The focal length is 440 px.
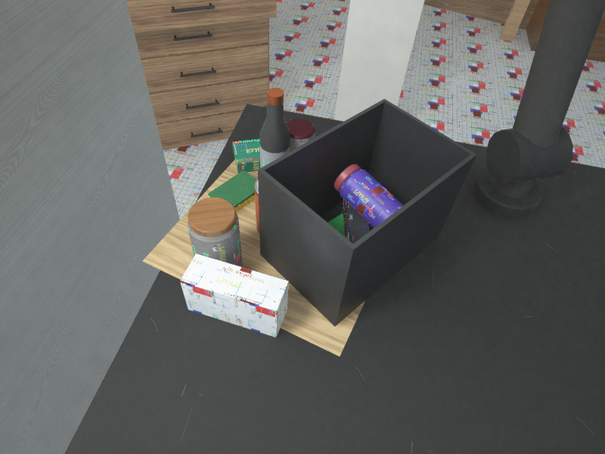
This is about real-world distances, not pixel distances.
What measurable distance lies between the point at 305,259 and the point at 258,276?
7.9 cm

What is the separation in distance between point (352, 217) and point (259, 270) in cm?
19.7

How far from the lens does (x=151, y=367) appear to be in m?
0.689

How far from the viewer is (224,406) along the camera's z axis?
657mm

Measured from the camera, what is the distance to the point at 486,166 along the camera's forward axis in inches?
38.81

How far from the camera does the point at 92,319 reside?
45.38 inches

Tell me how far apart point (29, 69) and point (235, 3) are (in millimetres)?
1099

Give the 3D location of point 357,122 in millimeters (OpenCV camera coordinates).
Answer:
(97, -185, 780)

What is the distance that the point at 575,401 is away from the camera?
27.24 inches

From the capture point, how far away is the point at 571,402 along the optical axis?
69.0 centimetres

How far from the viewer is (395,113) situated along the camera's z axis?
31.48 inches

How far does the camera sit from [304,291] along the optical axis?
77.2cm

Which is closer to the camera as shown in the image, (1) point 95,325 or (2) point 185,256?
(2) point 185,256

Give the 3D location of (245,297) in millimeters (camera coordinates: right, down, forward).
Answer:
(-87, 108, 673)

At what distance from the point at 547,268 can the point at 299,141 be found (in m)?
0.546

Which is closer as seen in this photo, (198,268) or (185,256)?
(198,268)

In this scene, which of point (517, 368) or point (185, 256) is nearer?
point (517, 368)
